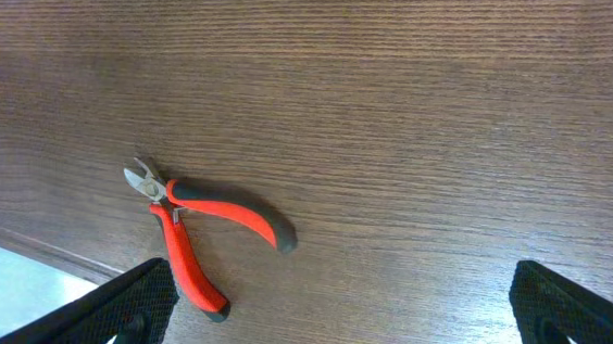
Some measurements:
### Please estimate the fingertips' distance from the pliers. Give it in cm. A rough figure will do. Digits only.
14

